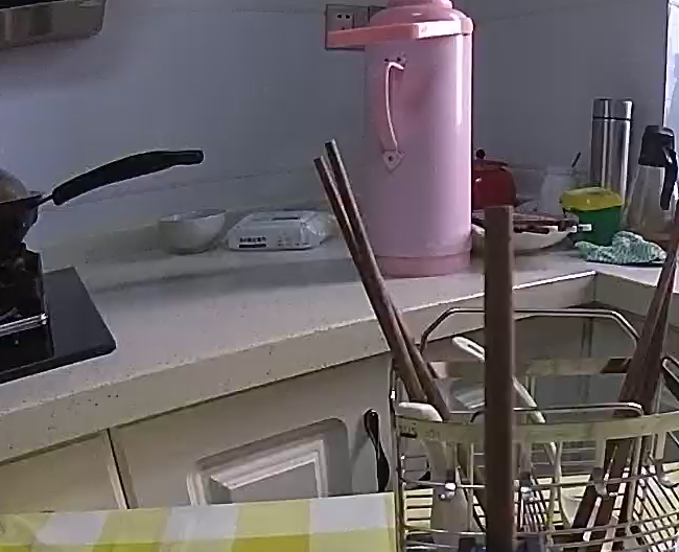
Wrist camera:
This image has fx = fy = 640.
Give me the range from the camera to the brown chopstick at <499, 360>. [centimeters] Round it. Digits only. 12
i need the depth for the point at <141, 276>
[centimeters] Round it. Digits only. 87
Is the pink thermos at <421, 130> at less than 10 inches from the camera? No.
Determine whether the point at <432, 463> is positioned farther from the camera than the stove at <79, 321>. No.
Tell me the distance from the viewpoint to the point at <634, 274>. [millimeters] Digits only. 729
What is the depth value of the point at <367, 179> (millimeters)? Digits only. 759
